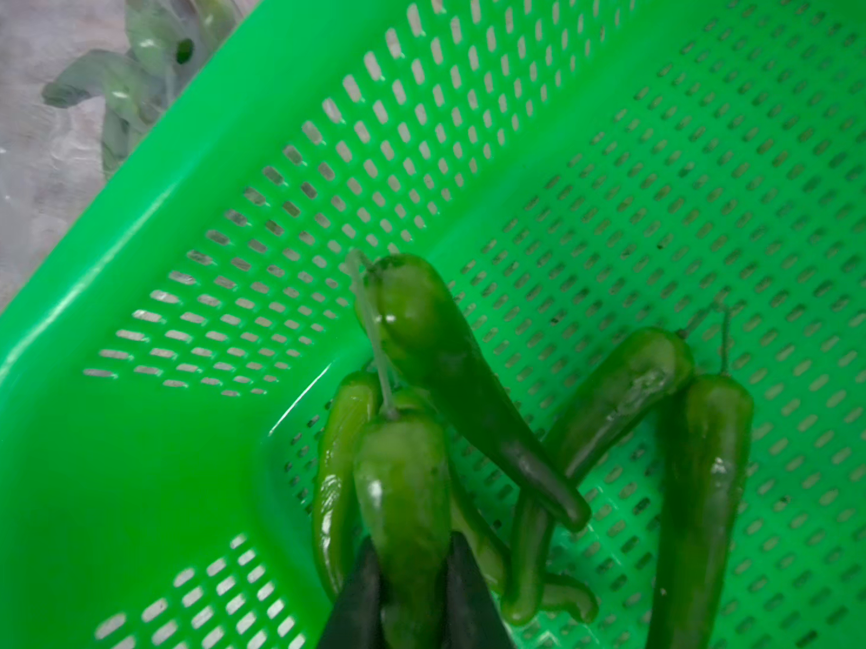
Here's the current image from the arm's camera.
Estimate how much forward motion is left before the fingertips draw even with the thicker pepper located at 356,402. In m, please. 0.060 meters.
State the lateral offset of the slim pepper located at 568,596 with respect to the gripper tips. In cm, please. 5.4 centimeters to the right, more or less.
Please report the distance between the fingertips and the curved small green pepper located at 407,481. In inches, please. My estimate: 1.3 inches.
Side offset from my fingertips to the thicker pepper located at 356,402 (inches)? For the thicker pepper located at 356,402: 0.9 inches to the left.
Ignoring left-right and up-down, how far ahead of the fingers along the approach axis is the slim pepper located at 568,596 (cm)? Looks like 2.3 centimeters.
